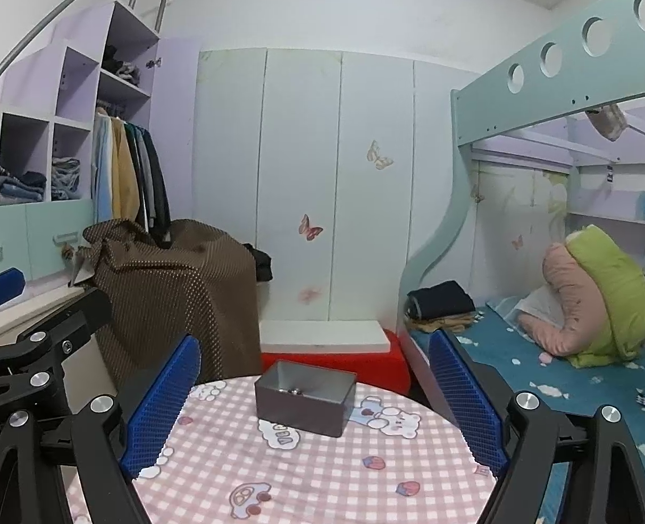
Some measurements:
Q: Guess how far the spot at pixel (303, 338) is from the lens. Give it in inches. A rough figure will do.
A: 61 inches
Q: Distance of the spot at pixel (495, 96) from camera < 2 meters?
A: yes
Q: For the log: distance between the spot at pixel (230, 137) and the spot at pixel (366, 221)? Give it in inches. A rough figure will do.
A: 33 inches
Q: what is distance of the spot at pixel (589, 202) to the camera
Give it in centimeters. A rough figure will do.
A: 153 centimeters
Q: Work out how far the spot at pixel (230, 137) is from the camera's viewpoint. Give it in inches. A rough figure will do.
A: 63 inches
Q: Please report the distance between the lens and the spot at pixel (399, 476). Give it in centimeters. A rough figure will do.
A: 37 centimeters
